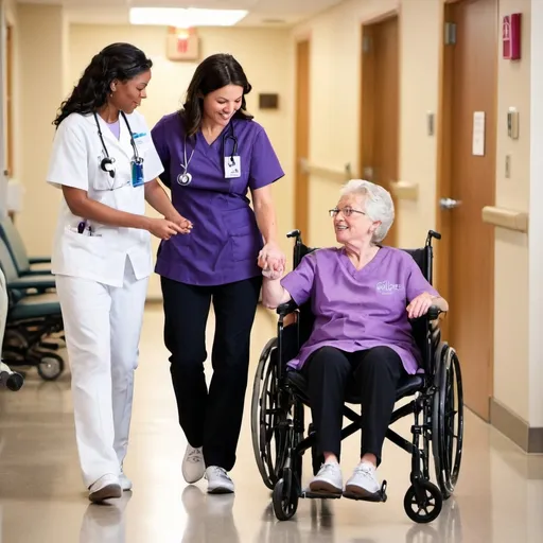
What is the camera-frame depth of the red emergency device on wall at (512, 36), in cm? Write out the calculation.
Edge pixels: (511, 13), (511, 59)
Real span across the view ~ 18.7 cm
Apparent span = 59 - 13 = 46 px
Focal length ~ 1860 px
Distance from the camera = focal length * real span / apparent span = 1860 * 18.7 / 46 = 756.1 cm
